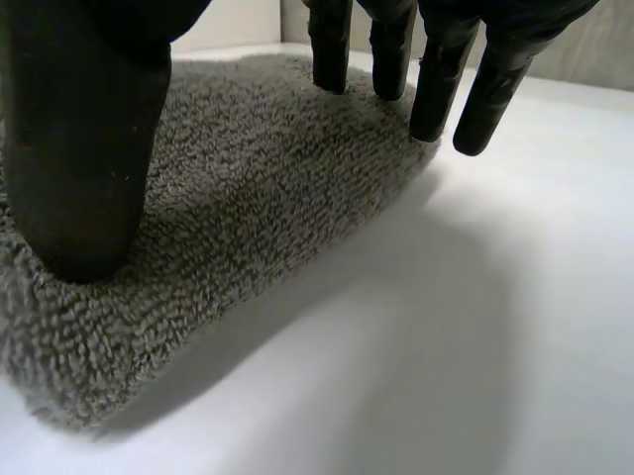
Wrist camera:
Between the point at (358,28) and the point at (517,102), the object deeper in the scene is the point at (358,28).
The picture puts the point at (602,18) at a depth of 49.4 centimetres.
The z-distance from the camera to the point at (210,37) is 71.1 centimetres.
